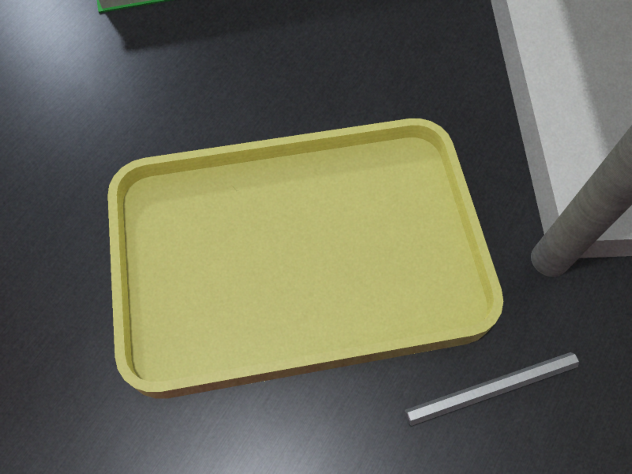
[request] Distance of the tray located at (295, 257) from the lens, in mm? Return JSON.
[reply] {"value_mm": 236}
[request] What is the Euclidean distance between pixel (242, 216) and the tray located at (295, 257), in mm? Return JSON.
[reply] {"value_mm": 27}
[request] Depth reading at pixel (613, 20), in mm? Return JSON.
[reply] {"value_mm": 272}
[request] How far from the camera would you say pixel (472, 76) is, in mm? Return JSON.
[reply] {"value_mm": 279}
[request] Could you tell me how far apart pixel (330, 287) and pixel (596, 336) really are, in mm? Return JSON.
[reply] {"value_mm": 100}
[request] What is the distance between the camera and pixel (596, 336), in mm? Return JSON.
[reply] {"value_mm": 227}
[request] Say the depth of pixel (242, 216). Report lengths in mm. Return JSON.
[reply] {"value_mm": 244}
